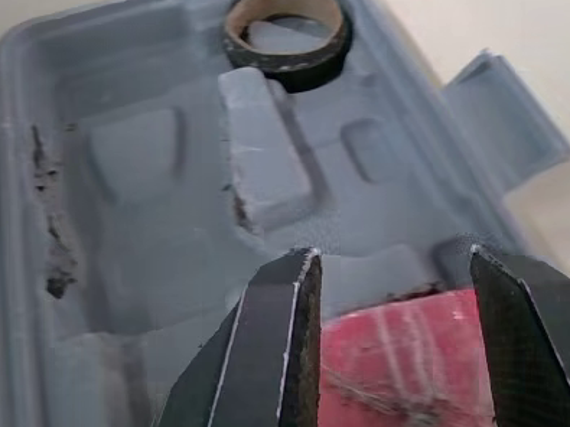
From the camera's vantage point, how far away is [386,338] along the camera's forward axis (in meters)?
0.12

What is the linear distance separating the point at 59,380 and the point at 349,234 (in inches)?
2.94

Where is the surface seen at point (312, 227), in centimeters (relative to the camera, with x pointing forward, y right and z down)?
(14.6, 0.7, 0.4)

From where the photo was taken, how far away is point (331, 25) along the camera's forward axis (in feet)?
0.61

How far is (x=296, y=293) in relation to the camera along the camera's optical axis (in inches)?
2.97

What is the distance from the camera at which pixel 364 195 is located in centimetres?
15.2

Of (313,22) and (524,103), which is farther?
(313,22)

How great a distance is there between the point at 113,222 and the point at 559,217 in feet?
0.40

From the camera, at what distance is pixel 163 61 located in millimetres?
193

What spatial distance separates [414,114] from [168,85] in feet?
0.26

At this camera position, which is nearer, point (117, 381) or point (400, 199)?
point (117, 381)

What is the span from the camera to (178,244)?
0.15m

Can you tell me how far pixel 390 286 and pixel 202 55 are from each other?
10.7cm

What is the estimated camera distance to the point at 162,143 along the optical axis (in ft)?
0.57

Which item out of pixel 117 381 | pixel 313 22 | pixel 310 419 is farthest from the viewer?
pixel 313 22

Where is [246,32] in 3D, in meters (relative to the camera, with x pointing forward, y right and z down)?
(0.193, -0.013, -0.061)

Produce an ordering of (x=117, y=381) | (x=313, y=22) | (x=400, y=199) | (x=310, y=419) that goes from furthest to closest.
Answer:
(x=313, y=22)
(x=400, y=199)
(x=117, y=381)
(x=310, y=419)

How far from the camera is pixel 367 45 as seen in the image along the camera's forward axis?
0.588 ft

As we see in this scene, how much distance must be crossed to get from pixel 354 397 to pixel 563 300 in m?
0.06

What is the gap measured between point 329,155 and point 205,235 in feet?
0.14

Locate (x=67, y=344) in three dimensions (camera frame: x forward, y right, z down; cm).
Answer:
(12.9, -4.8, 2.9)

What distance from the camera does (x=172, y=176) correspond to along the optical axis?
16.5 centimetres

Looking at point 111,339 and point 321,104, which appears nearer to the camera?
point 111,339
